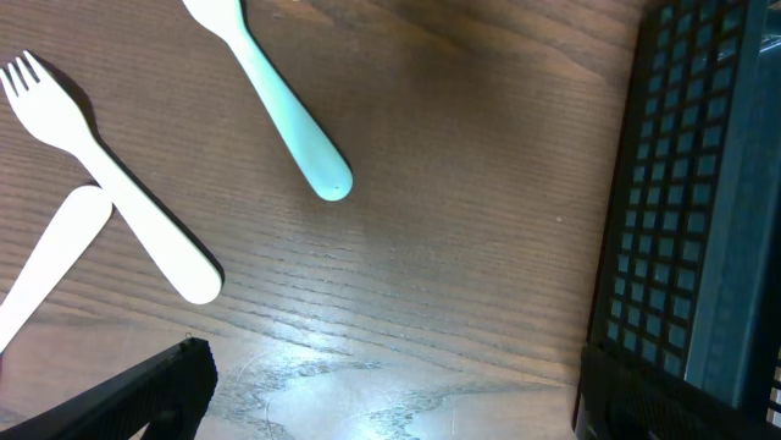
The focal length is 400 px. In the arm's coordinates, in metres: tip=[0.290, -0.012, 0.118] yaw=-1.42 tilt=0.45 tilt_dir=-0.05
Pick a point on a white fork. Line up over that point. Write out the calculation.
White fork: at (50, 115)
Spot straight below the gripper: (369, 276)
Error right in the image ≈ -0.165 m
Error up in the image ≈ 0.085 m
Image right, in the arm's axes = (cos(yaw), sin(yaw)) = (cos(-1.42), sin(-1.42)) = (0.150, -0.989)
Image up, in the arm's axes = (-sin(yaw), cos(yaw)) = (0.989, 0.150)
Move = error right × image right + error up × image up = -0.165 × (0.150, -0.989) + 0.085 × (0.989, 0.150) = (0.059, 0.176) m
Goal = tip + move = (0.290, -0.012) + (0.059, 0.176) = (0.349, 0.164) m
Length of the move = √(0.059² + 0.176²) = 0.186 m
Lined up to begin with (within 0.02 m)? 0.186 ≥ 0.02, so no
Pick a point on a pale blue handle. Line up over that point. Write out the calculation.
Pale blue handle: at (321, 163)
Spot straight below the gripper: (369, 276)
Error right in the image ≈ -0.027 m
Error up in the image ≈ 0.063 m
Image right, in the arm's axes = (cos(yaw), sin(yaw)) = (cos(-1.42), sin(-1.42)) = (0.150, -0.989)
Image up, in the arm's axes = (-sin(yaw), cos(yaw)) = (0.989, 0.150)
Move = error right × image right + error up × image up = -0.027 × (0.150, -0.989) + 0.063 × (0.989, 0.150) = (0.058, 0.036) m
Goal = tip + move = (0.290, -0.012) + (0.058, 0.036) = (0.348, 0.024) m
Length of the move = √(0.058² + 0.036²) = 0.068 m
Lined up to begin with (within 0.02 m)? 0.068 ≥ 0.02, so no
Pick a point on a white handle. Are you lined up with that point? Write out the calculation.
White handle: at (82, 214)
Spot straight below the gripper: (369, 276)
Error right in the image ≈ -0.154 m
Error up in the image ≈ 0.034 m
Image right, in the arm's axes = (cos(yaw), sin(yaw)) = (cos(-1.42), sin(-1.42)) = (0.150, -0.989)
Image up, in the arm's axes = (-sin(yaw), cos(yaw)) = (0.989, 0.150)
Move = error right × image right + error up × image up = -0.154 × (0.150, -0.989) + 0.034 × (0.989, 0.150) = (0.011, 0.157) m
Goal = tip + move = (0.290, -0.012) + (0.011, 0.157) = (0.301, 0.145) m
Length of the move = √(0.011² + 0.157²) = 0.157 m
Lined up (within 0.02 m)? 0.157 ≥ 0.02, so no
